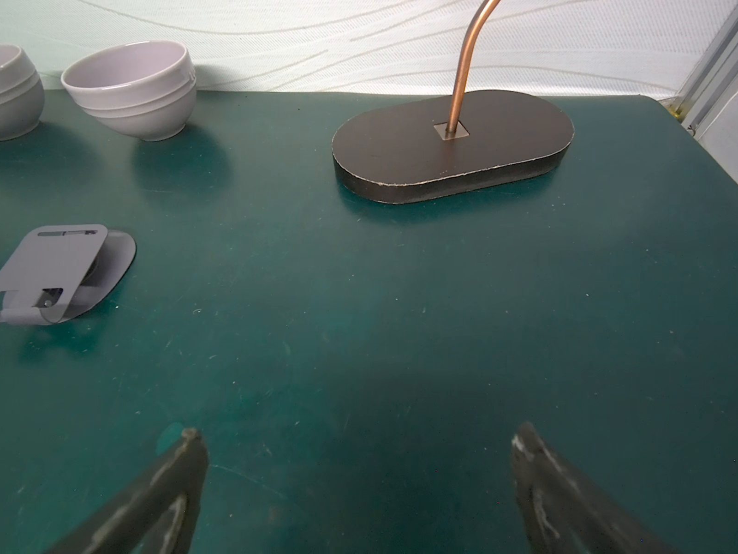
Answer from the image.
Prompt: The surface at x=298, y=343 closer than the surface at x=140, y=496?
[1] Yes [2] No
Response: [2] No

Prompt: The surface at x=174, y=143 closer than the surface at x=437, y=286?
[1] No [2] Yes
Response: [1] No

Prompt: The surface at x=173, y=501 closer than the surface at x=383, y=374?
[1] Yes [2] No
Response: [1] Yes

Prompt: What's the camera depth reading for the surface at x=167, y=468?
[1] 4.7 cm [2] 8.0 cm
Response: [2] 8.0 cm

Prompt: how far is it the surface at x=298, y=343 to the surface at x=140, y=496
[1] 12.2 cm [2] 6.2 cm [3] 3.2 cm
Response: [1] 12.2 cm

